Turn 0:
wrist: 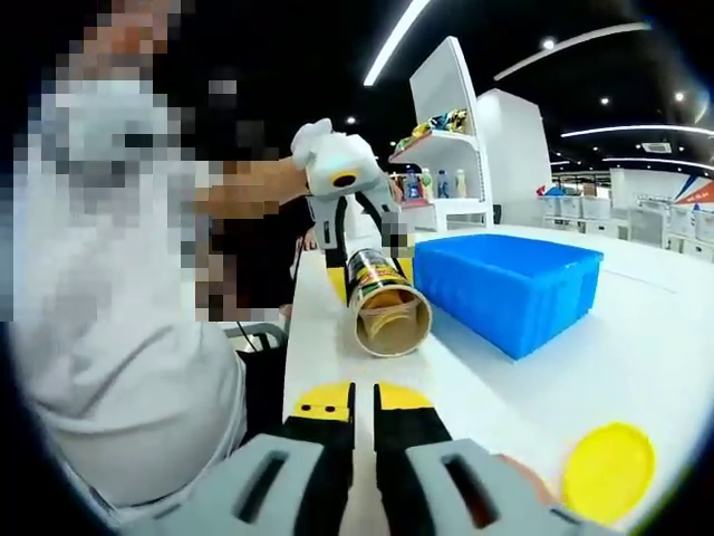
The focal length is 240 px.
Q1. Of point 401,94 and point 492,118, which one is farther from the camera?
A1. It would be point 401,94.

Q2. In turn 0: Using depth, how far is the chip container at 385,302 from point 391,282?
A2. Roughly 2.1 cm in a straight line.

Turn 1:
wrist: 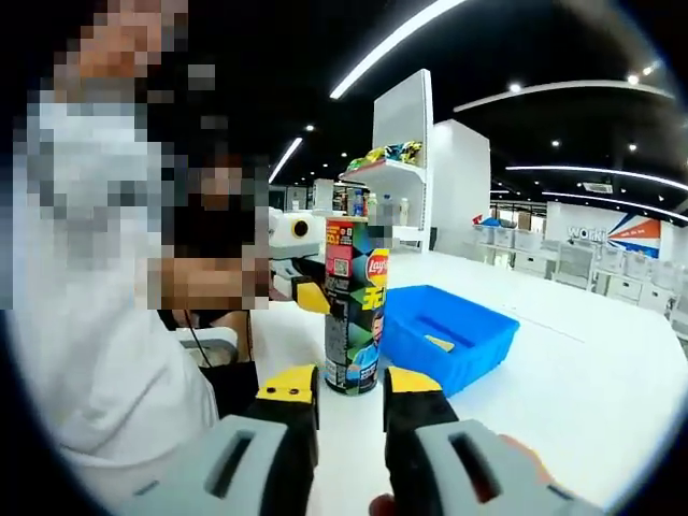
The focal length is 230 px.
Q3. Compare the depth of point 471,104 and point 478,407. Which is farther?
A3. Point 471,104, by depth.

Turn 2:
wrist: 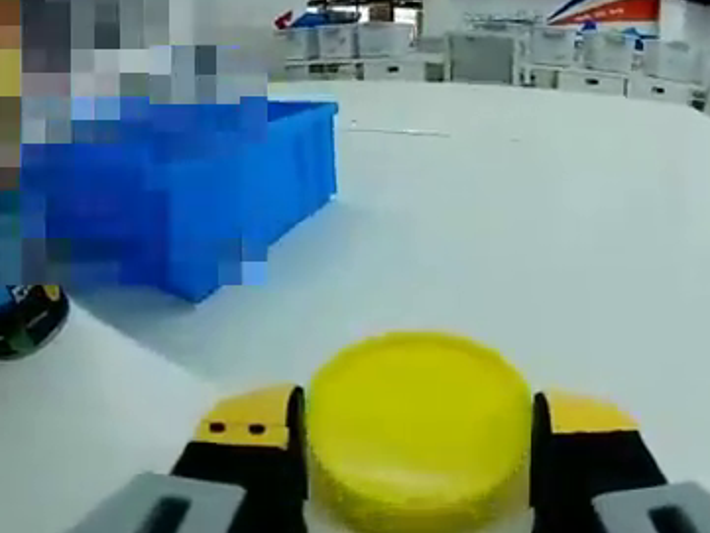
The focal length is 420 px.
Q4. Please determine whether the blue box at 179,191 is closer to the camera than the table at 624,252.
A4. Yes

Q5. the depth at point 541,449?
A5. That's 8.2 cm.

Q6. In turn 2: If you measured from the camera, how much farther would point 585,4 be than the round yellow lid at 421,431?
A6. Something like 420.7 cm.

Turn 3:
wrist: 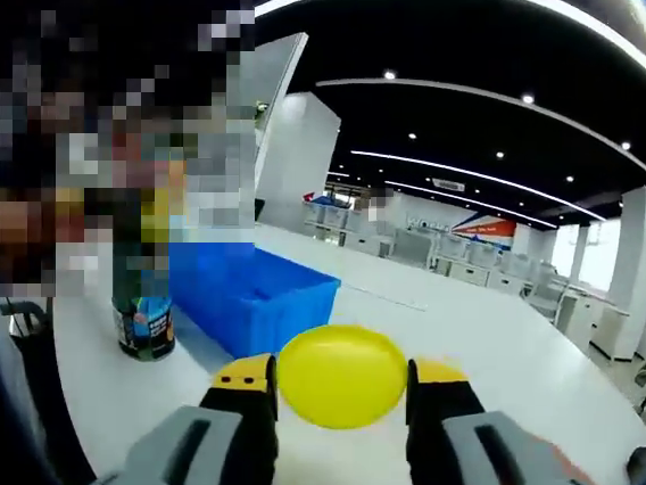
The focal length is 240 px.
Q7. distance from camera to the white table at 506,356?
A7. It's roughly 28.4 cm from the lens.

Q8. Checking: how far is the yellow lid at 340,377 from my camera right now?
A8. Maybe 9.3 cm.

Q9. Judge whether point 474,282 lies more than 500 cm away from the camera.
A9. No

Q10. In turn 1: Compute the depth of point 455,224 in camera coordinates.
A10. Looks like 282.0 cm.

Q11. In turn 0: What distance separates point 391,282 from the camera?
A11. About 20.2 cm from the camera.

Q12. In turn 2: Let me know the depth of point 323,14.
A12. Roughly 248.1 cm from the viewpoint.

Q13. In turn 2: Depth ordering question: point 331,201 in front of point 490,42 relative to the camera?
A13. Yes

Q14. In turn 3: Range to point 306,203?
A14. 303.8 cm or so.

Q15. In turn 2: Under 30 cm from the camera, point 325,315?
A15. Yes

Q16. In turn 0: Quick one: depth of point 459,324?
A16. About 24.5 cm.

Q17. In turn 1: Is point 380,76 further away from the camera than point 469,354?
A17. Yes

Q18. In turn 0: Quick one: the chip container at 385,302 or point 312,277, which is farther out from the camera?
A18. My answer is point 312,277.

